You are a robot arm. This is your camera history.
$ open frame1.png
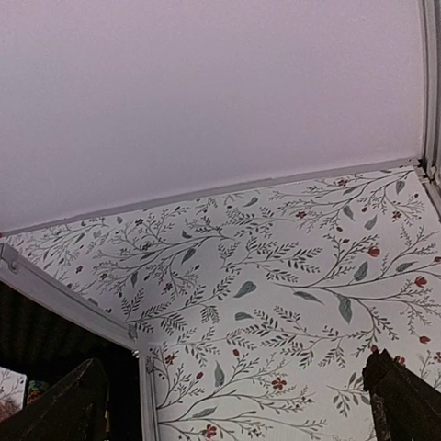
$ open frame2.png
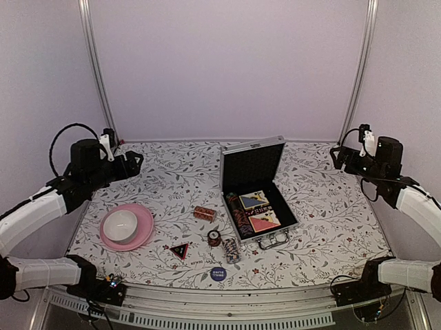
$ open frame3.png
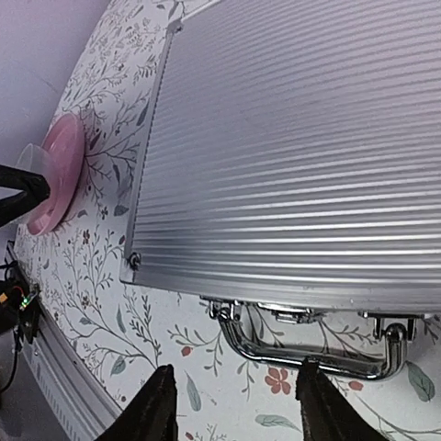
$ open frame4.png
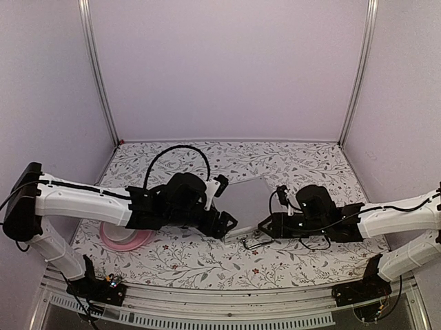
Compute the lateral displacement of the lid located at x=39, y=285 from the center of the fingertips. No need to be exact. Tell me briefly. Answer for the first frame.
154 mm left, more or less.
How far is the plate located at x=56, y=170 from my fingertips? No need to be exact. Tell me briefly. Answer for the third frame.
roughly 410 mm
